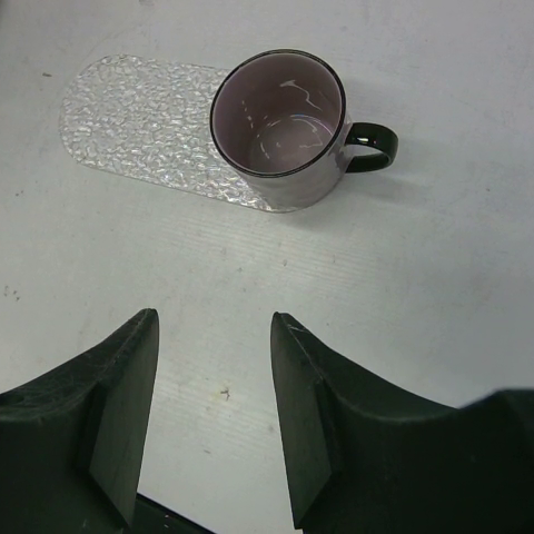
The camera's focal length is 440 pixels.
### Figure out whether the purple-grey mug at (282, 125) lies left or right of the hand.
Right

### how much further forward from fingertips to the purple-grey mug at (282, 125)
9.2 in

